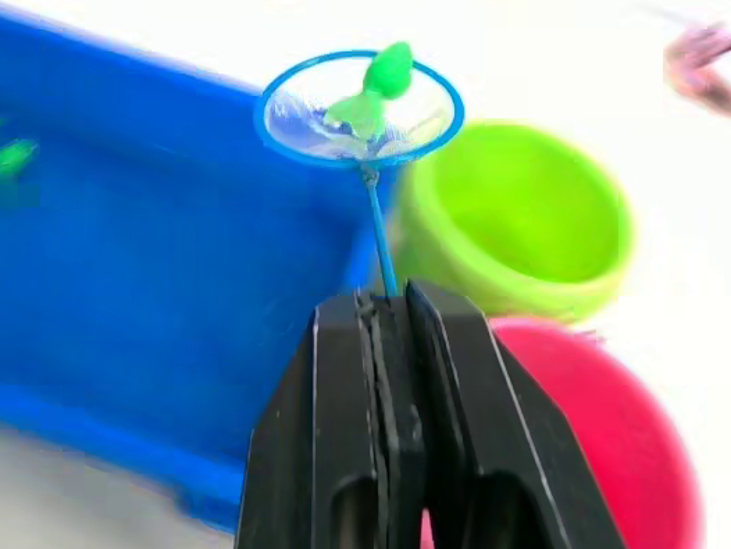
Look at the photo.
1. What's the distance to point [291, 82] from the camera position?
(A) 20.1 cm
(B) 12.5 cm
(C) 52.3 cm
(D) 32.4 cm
A
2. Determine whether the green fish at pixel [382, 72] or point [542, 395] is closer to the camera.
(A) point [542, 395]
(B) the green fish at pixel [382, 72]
A
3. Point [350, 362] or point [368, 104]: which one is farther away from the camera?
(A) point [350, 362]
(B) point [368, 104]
B
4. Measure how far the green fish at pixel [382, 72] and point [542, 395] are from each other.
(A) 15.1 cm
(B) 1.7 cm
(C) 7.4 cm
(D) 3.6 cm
A
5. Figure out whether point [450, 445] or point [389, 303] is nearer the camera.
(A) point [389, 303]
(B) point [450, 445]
B
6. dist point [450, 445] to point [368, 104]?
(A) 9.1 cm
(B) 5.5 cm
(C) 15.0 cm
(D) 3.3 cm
C
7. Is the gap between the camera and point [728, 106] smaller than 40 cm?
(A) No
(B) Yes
A
